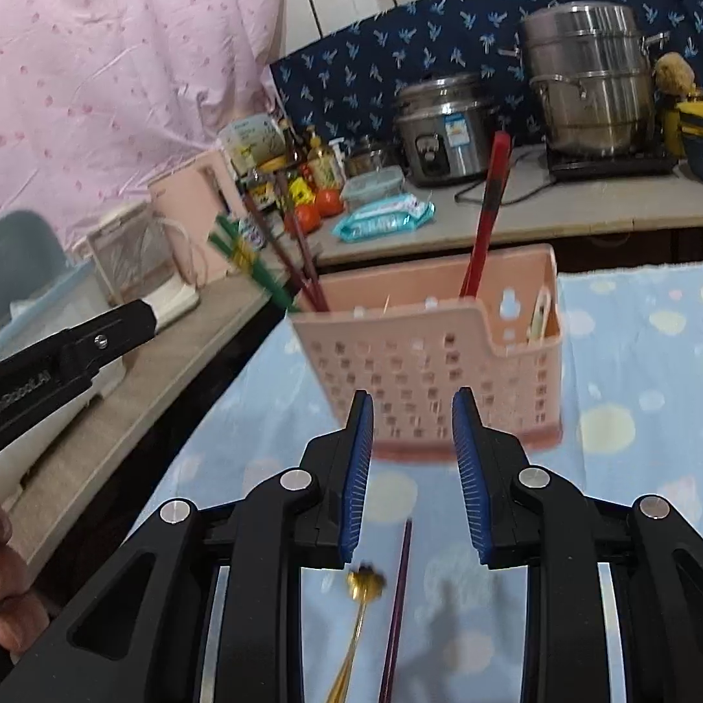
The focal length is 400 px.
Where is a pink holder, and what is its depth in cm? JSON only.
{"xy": [399, 334], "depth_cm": 25.1}
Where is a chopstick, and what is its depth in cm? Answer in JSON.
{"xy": [406, 539], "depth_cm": 25.1}
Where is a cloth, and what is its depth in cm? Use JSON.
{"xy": [698, 393], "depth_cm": 27.9}
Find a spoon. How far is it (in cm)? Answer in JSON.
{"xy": [367, 583], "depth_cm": 22.1}
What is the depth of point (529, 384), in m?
0.265
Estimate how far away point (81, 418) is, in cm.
41.2
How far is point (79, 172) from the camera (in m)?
0.585
